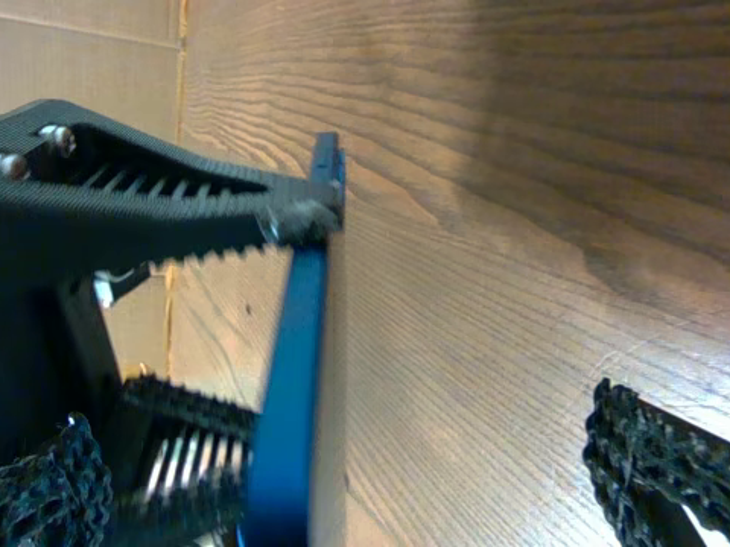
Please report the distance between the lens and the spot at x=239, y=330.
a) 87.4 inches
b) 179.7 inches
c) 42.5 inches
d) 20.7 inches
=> d
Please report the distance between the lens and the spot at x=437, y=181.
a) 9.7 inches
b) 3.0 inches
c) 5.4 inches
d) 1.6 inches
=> a
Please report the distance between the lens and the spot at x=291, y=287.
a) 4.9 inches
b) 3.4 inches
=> b
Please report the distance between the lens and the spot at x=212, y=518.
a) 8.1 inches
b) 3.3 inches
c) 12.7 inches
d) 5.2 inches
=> d
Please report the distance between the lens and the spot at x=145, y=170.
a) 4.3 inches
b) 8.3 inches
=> a
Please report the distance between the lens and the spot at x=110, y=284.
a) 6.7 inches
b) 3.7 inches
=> a
